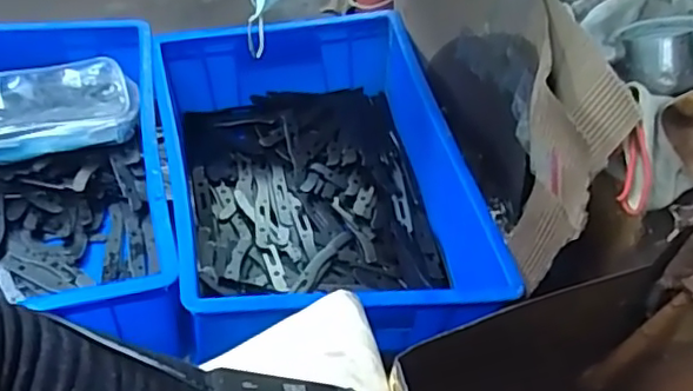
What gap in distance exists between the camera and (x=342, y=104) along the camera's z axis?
0.877 meters

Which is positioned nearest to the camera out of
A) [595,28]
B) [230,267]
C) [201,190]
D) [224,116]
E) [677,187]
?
[677,187]

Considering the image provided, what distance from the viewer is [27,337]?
281 millimetres

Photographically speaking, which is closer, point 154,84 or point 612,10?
point 612,10

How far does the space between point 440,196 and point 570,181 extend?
0.195 meters

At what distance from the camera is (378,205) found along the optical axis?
78.7 centimetres

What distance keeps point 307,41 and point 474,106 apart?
227 mm

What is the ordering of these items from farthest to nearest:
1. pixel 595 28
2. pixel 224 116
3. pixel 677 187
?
pixel 224 116 > pixel 595 28 > pixel 677 187

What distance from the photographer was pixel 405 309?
584mm

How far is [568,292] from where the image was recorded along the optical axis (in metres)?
0.496

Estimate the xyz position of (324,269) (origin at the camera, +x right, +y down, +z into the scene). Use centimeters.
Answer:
(-2.4, 8.0, 72.7)

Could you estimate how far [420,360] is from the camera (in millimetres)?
473

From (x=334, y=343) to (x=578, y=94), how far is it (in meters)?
0.261

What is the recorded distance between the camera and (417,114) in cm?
80.0

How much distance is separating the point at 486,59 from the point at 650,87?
0.190 metres

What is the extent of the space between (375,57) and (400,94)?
0.189 feet

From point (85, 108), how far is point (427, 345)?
51.3 cm

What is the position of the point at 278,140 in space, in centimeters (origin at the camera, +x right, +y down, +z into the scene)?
(-8.4, -6.7, 83.2)

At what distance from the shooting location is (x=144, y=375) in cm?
30.3

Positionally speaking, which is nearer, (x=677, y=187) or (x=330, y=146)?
(x=677, y=187)

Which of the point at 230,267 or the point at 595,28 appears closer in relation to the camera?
the point at 595,28

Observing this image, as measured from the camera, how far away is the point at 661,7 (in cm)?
56.4

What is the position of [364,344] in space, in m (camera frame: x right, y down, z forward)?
(0.013, 0.107, 0.479)
